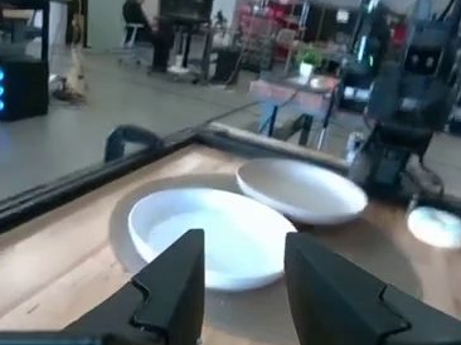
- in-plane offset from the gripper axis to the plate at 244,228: right: 0.026m and down: 0.182m
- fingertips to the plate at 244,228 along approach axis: 0.382m
